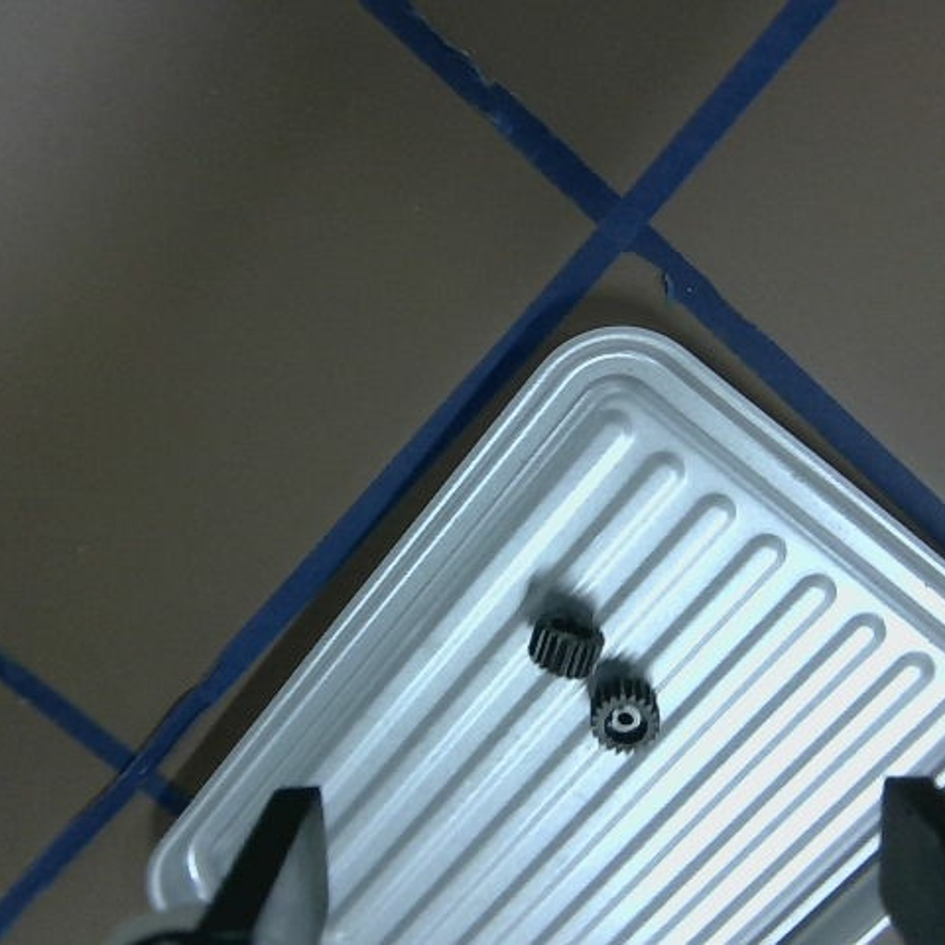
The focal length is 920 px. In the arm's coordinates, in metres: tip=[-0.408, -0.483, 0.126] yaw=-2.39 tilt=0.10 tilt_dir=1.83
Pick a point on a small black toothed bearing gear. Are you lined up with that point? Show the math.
Small black toothed bearing gear: pixel (625, 703)
Where the gripper would land: (588, 579)
Offset right in the image ≈ 0.010 m
Offset up in the image ≈ -0.037 m
Image right, in the arm's axes = (cos(yaw), sin(yaw)) = (cos(-2.39), sin(-2.39)) = (-0.731, -0.683)
Image up, in the arm's axes = (-sin(yaw), cos(yaw)) = (0.683, -0.731)
Move = offset right × image right + offset up × image up = 0.010 × (-0.731, -0.683) + (-0.037) × (0.683, -0.731) = (-0.033, 0.020) m
New position = tip + move = (-0.408, -0.483) + (-0.033, 0.020) = (-0.441, -0.463) m
Distance to move = √((-0.033)² + 0.020²) = 0.039 m
Lined up (within 0.02 m)? 0.039 ≥ 0.02, so no
